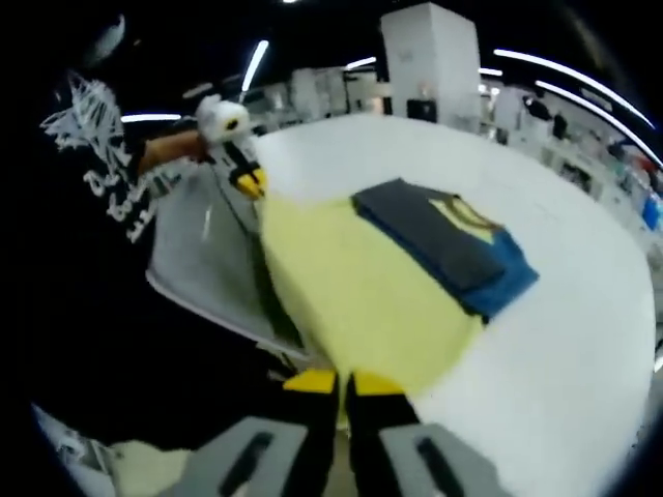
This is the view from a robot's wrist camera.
Question: Tell me the distance between the camera and the point at x=428, y=304. (Unit: cm) Round it.
Answer: 23

Question: From where the camera stands, is the point at x=350, y=142 or the point at x=450, y=304 closer?
Answer: point at x=450, y=304

Question: I'm trying to figure out if the point at x=347, y=193 or the point at x=250, y=162 is closer to the camera. Which?
Answer: point at x=250, y=162

Question: Roughly how far is the point at x=424, y=253 from the point at x=350, y=142 in the actual scene? (Unit: cm) Round it.
Answer: 72

Question: Please verify whether the lens is less than 100 cm from the point at x=496, y=116.
Answer: Nope

Question: I want to know how far the point at x=424, y=253 is from the camera. (Unit: cm) Round it.
Answer: 29

